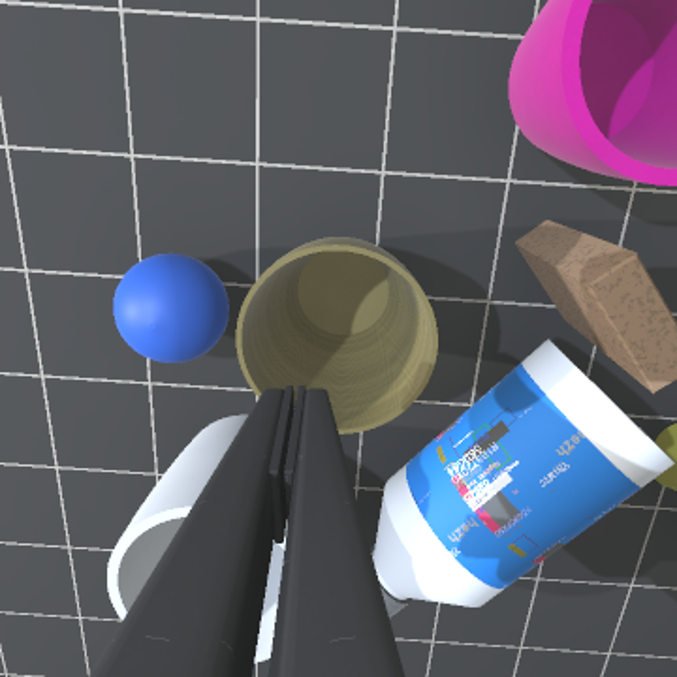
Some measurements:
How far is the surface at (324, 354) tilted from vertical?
13°

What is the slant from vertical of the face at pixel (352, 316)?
90°

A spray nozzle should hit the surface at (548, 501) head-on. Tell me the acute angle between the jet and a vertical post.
9°

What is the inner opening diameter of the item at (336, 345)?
6.1 centimetres

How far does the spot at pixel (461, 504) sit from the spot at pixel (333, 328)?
9.3 centimetres

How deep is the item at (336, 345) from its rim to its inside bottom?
6.7 centimetres

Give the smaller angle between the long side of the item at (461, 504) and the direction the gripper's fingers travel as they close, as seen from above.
48°

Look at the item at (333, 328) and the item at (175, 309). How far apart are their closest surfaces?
2.0 centimetres

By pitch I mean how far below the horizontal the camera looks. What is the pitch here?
70°

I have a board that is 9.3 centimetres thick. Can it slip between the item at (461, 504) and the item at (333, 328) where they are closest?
No

